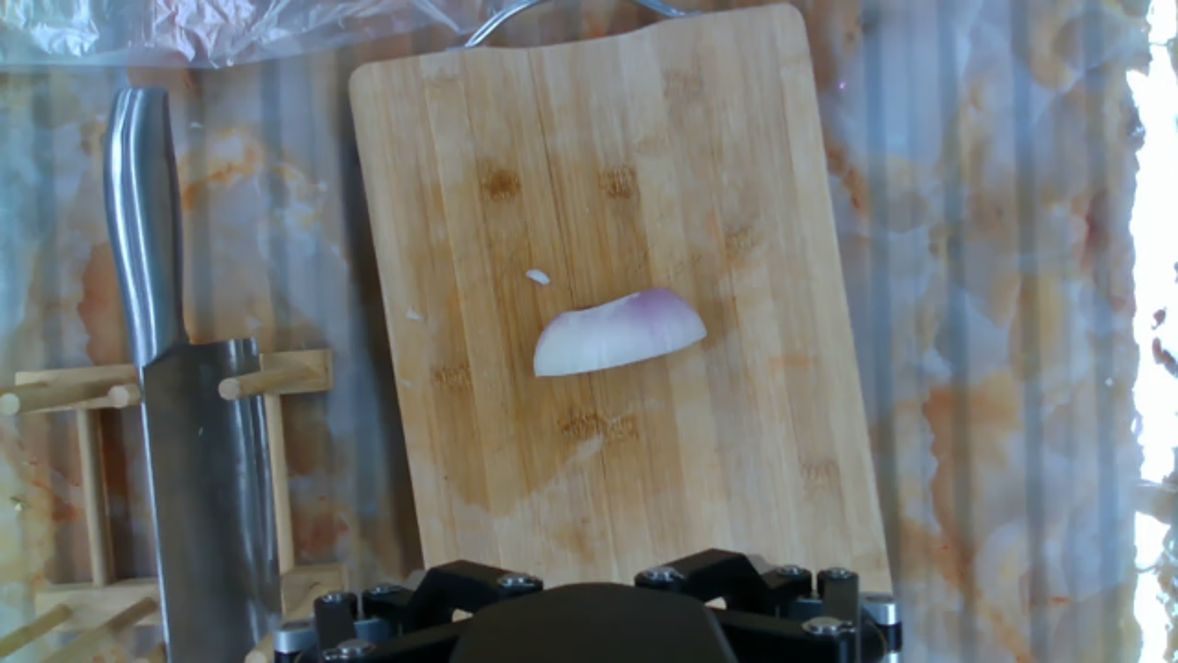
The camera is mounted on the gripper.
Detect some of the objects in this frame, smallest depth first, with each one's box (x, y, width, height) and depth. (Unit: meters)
1. metal kitchen knife: [105, 88, 175, 575]; 0.396 m
2. red onion piece: [534, 289, 173, 89]; 0.401 m
3. wooden cutting board: [352, 6, 537, 585]; 0.428 m
4. wooden knife rack: [0, 350, 348, 313]; 0.428 m

